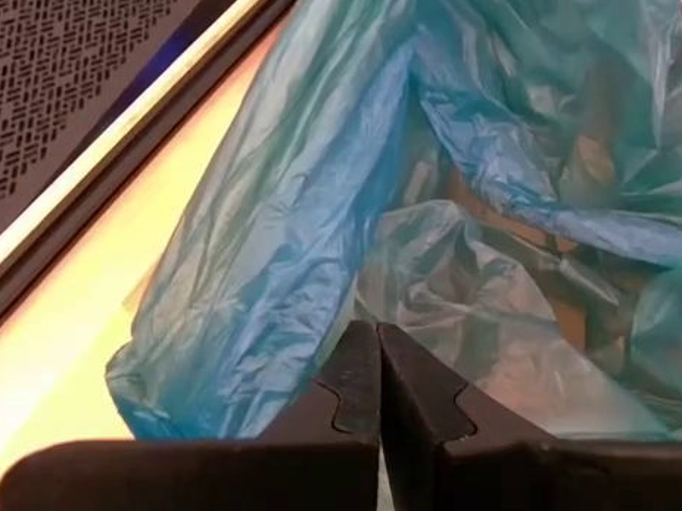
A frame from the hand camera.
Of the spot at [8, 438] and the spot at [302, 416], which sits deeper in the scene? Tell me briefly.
Farther: the spot at [8, 438]

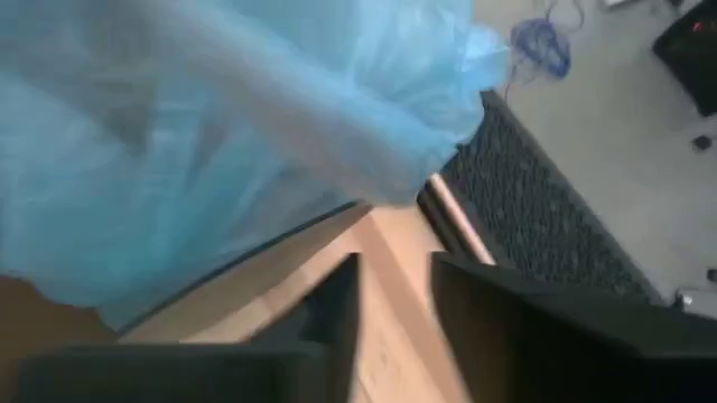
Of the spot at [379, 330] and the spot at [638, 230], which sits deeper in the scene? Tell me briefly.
Farther: the spot at [638, 230]

